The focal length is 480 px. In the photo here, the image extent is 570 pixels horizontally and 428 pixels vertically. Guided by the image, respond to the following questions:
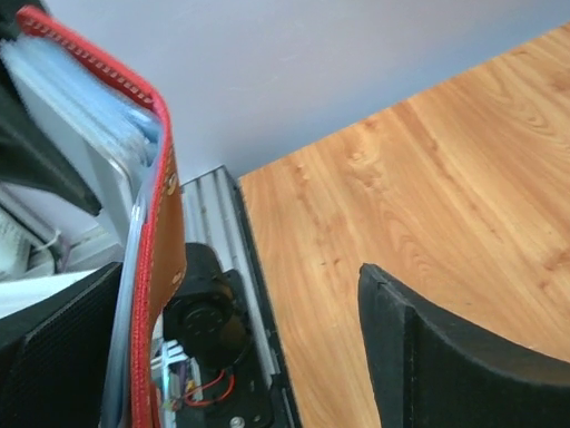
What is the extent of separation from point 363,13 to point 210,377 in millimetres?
489

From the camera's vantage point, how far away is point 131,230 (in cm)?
11.4

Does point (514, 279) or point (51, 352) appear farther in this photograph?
point (514, 279)

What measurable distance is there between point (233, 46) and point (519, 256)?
0.420 metres

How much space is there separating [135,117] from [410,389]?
0.097 m

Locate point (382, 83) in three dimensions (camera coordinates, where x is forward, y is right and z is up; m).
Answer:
(0.705, 0.141, 0.191)

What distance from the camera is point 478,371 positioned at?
7.1 cm

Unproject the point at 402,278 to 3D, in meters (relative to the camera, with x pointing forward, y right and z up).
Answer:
(0.510, 0.123, -0.067)

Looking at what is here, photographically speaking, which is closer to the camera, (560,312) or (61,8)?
(560,312)

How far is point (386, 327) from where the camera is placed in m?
0.117

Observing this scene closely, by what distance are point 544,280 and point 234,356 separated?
0.307m

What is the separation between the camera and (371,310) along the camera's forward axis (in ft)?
0.443

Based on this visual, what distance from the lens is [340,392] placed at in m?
0.456

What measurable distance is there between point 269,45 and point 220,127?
13.9 centimetres

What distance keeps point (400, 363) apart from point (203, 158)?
649 mm

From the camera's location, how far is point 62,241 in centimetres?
74.0

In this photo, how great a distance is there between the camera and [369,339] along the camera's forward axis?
13.8 cm

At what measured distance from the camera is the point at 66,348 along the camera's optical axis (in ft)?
0.328

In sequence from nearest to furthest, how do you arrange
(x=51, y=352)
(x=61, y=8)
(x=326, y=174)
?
(x=51, y=352) → (x=61, y=8) → (x=326, y=174)

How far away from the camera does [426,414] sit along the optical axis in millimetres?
91

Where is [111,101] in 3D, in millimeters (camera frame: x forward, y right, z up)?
(136, -50, 32)

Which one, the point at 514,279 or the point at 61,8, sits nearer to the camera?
the point at 514,279

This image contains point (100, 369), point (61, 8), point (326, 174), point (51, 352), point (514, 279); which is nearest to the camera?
point (51, 352)
